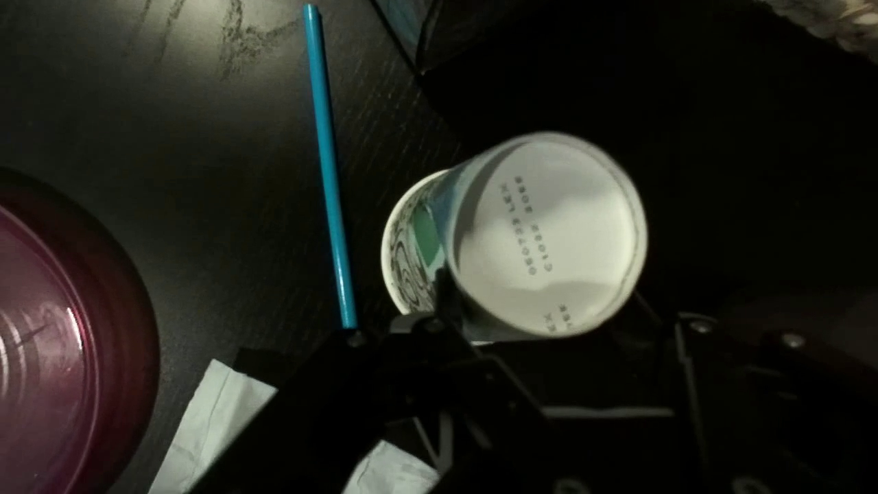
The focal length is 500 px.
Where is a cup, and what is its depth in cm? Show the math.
Pixel: (525, 218)
Edge pixels: (508, 140), (519, 338)
Apparent size = √((519 - 508)² + (338 - 140)²) = 198 px
Actual size ≈ 6.1 cm
Distance = focal length × actual size / apparent size = 500 × 6.1 / 198 = 15.4 cm
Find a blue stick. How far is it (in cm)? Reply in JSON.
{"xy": [337, 235], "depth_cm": 24.7}
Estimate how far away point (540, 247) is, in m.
0.156
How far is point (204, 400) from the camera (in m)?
0.227
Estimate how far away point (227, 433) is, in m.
0.227
